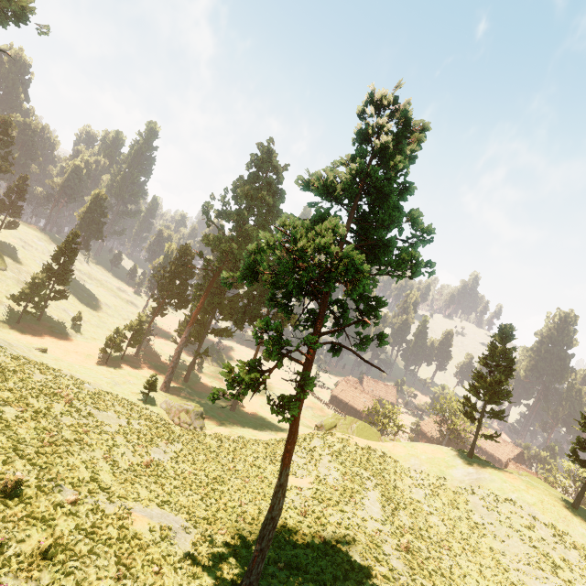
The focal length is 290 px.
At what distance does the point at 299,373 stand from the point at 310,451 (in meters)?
23.5

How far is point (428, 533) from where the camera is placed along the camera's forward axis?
23.7 metres

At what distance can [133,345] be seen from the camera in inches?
2019

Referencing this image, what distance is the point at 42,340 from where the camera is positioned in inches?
1772

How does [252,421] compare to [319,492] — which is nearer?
[319,492]

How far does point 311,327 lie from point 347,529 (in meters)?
14.0

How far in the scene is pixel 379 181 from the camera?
13586mm

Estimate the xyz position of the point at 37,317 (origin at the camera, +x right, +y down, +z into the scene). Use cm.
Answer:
(-4004, 380, 4584)

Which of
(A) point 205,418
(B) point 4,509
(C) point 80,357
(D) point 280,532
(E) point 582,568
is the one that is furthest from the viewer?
(C) point 80,357

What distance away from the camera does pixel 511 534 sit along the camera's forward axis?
24.8 meters

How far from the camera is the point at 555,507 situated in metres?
27.7

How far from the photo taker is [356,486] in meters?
26.4

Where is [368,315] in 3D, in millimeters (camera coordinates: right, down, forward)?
(4095, 1216, 15883)

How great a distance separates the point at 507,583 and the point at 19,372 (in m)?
38.5

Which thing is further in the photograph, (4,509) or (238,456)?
(238,456)

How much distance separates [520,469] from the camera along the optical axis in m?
65.4

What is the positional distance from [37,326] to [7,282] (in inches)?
496

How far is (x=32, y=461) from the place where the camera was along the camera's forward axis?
14.0 meters

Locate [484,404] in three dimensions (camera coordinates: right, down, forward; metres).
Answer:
(22.87, 13.27, 34.94)

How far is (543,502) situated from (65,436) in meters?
40.5

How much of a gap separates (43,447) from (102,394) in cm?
1711

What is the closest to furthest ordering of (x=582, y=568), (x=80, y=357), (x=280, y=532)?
(x=280, y=532) < (x=582, y=568) < (x=80, y=357)

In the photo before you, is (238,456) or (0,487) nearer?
(0,487)
